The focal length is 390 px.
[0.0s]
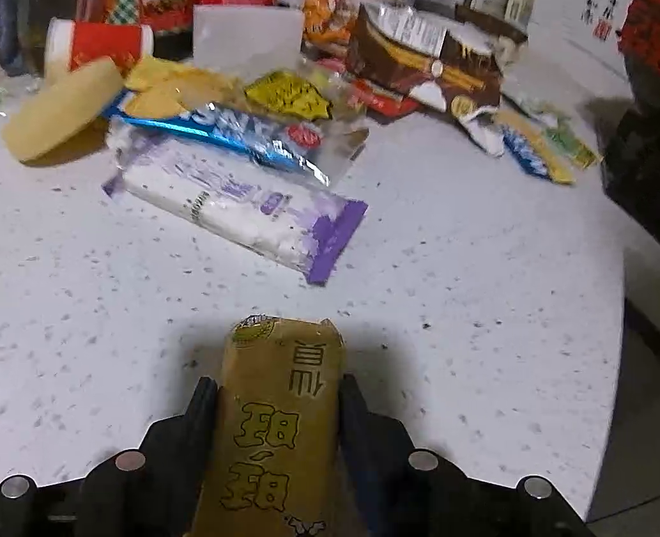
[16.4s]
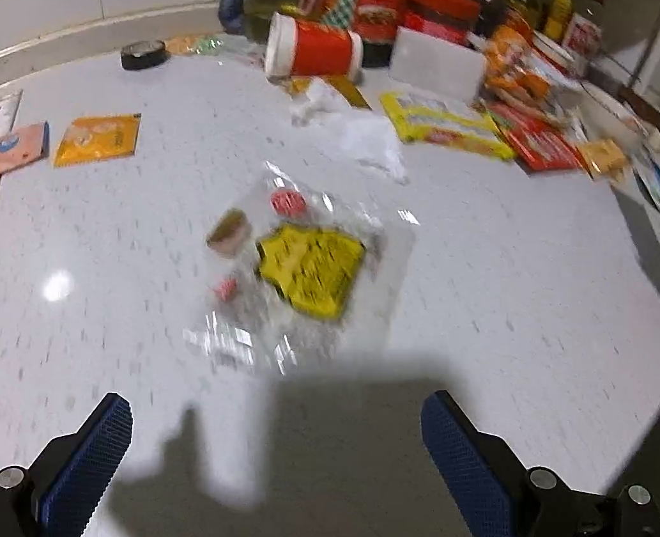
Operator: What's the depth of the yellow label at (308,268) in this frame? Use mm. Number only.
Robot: 201
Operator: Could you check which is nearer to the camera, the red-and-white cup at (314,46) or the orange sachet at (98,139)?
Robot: orange sachet
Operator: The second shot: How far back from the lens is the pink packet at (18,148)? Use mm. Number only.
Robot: 229
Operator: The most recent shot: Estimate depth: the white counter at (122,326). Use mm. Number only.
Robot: 169
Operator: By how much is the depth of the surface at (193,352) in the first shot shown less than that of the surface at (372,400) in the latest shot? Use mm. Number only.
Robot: 32
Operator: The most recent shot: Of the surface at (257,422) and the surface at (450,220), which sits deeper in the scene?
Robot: surface at (450,220)
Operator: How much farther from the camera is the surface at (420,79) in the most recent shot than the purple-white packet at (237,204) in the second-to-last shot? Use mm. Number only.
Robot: 211
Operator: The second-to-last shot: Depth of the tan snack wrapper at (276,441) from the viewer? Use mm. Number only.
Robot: 100
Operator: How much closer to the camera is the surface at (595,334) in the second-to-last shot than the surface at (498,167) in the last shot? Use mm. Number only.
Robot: 121
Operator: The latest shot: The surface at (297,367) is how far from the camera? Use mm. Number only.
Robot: 175
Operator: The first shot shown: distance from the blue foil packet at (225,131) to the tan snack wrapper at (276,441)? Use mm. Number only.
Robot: 171
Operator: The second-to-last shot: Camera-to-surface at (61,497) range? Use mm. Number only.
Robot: 59
